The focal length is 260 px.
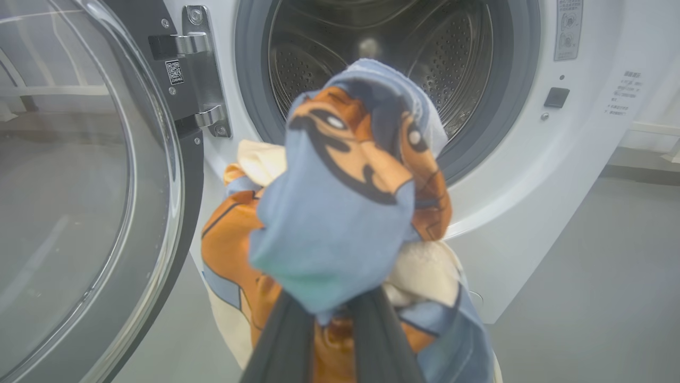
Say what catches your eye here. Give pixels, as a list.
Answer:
- glass door (79, 186)

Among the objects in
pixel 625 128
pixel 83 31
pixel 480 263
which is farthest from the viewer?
pixel 480 263

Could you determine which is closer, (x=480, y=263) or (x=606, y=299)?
(x=480, y=263)

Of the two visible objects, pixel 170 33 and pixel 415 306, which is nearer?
pixel 415 306

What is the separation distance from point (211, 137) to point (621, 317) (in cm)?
95.4

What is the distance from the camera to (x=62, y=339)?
0.18 m

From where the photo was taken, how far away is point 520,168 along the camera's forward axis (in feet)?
1.12

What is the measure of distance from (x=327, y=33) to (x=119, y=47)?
1.605ft

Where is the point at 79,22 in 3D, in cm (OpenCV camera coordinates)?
(-17.0, -11.8, 15.4)

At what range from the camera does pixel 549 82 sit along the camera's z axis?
0.28 m

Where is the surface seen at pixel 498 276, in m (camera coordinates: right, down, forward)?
(0.274, 0.127, 0.445)

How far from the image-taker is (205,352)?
487mm

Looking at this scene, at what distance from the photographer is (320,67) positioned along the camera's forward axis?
0.61 m

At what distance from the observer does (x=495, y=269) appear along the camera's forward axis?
43.4 centimetres

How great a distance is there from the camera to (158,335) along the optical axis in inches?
19.94

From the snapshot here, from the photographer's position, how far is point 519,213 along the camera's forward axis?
364 millimetres

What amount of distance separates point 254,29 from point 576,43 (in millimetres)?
344

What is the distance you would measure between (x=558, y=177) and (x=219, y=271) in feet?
1.33
